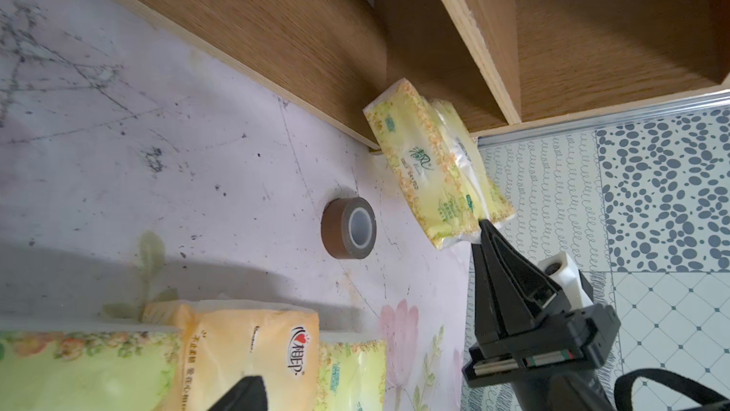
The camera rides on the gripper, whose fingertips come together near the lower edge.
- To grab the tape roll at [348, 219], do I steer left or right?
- Left, I think.
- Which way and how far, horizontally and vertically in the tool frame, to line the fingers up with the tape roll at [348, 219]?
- You'd move 5.6 centimetres to the left and 5.7 centimetres down.
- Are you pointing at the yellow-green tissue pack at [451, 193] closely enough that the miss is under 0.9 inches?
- No
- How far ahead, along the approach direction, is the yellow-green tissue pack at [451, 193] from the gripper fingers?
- 15.5 centimetres or so.
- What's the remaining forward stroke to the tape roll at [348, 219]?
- Roughly 20.4 centimetres.
